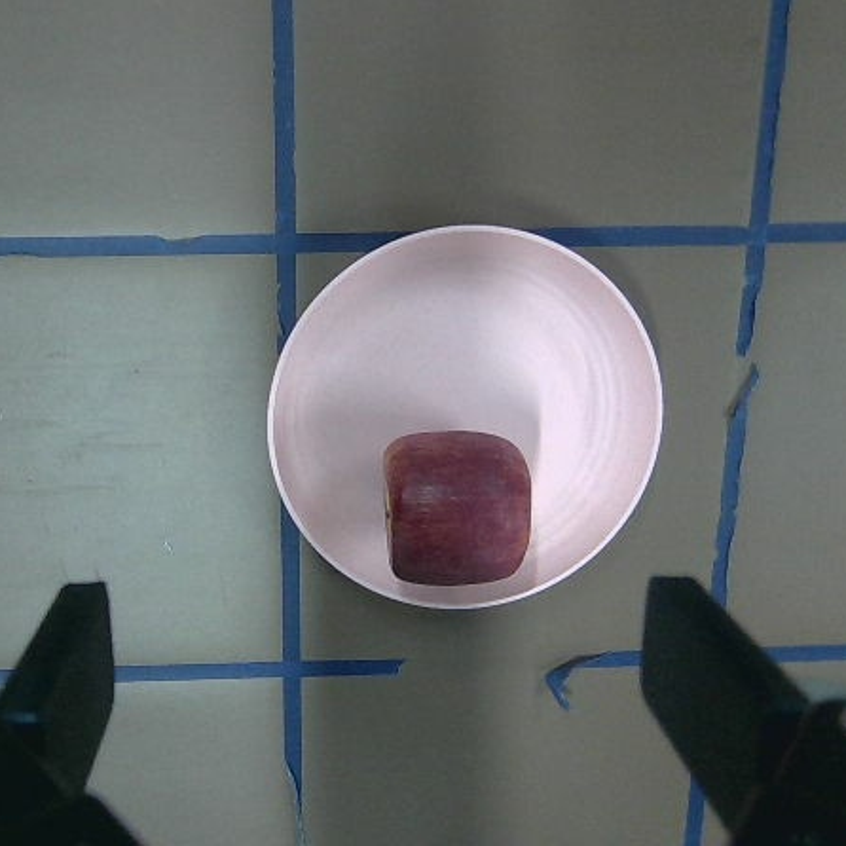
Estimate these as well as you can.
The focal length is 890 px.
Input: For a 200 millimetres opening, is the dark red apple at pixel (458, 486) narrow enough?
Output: yes
